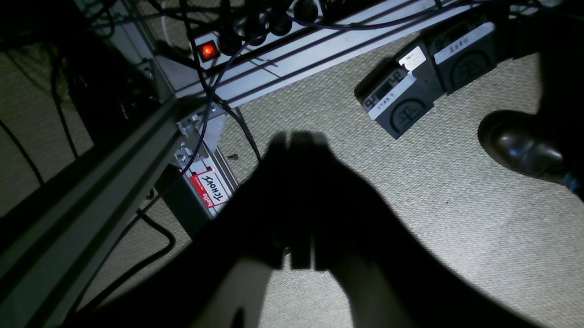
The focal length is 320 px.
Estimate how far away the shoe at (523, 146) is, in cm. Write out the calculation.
Real span ≈ 10.0 cm
Edges: (517, 172), (532, 115)
Span in the image = √((532 − 517)² + (172 − 115)²) = 59 px
Distance = focal length × real span / span in the image = 320 × 10.0 / 59 = 54.2 cm
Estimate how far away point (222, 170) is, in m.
0.520
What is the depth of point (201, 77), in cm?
44.5
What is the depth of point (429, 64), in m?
0.492
